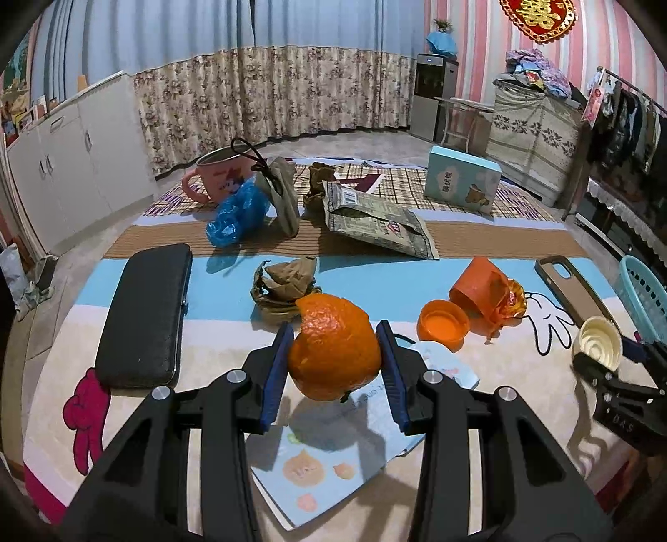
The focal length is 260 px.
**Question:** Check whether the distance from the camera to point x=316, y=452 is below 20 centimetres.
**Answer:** yes

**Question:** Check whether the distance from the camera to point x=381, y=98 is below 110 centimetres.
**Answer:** no

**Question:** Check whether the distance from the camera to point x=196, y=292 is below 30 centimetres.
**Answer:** yes

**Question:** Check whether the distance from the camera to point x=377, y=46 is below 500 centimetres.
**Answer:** yes

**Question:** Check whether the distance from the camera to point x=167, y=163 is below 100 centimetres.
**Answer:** no

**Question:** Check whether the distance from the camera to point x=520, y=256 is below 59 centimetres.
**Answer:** yes

